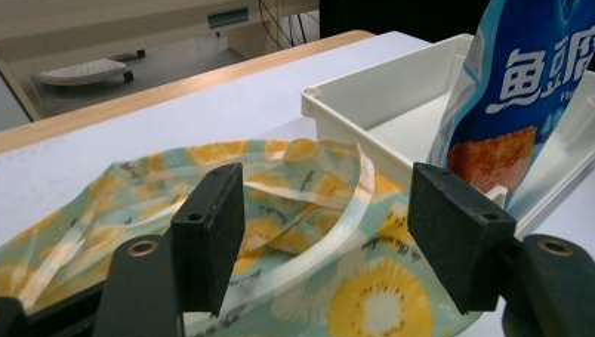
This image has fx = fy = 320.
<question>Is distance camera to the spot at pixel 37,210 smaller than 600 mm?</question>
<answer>Yep</answer>
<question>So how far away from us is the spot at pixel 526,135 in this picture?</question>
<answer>Roughly 228 mm</answer>
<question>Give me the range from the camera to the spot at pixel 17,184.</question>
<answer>Roughly 329 mm</answer>
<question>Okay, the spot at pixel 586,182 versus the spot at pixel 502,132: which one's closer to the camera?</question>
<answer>The spot at pixel 502,132</answer>
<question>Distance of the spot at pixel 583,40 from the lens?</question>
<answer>Roughly 211 mm</answer>
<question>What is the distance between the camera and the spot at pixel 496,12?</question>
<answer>Roughly 174 mm</answer>
